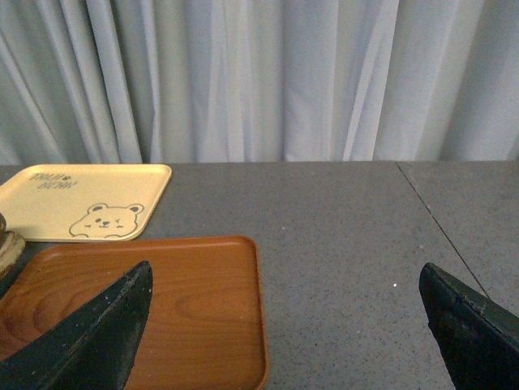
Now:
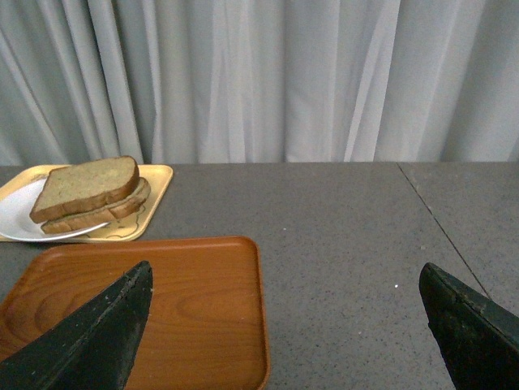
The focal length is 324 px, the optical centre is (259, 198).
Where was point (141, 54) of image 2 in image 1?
[139, 53]
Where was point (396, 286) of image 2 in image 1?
[394, 285]
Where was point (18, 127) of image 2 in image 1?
[16, 127]
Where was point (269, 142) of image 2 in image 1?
[268, 141]
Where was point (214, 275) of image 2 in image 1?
[213, 275]
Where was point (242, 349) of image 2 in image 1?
[240, 349]
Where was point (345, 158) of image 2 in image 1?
[344, 157]
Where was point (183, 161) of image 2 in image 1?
[182, 160]
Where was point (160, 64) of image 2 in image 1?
[158, 63]
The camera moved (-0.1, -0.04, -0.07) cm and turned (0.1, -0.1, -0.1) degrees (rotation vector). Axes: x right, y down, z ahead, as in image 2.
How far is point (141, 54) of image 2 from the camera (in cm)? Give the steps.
Same point in image 1: (139, 53)
Lens distortion: small
Corrected for the turn = (139, 53) rotated by (-0.1, 0.1, 0.1) degrees = (140, 54)
Shift in x = 140 - 141 = -1 px, too small to triangulate
Depth by eye ≈ 57.9 cm
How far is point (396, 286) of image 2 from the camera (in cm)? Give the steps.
Same point in image 1: (394, 285)
Lens distortion: small
Corrected for the turn = (394, 285) rotated by (-0.1, 0.1, 0.1) degrees = (395, 286)
Shift in x = 395 - 396 = -1 px, too small to triangulate
Depth by eye ≈ 40.6 cm
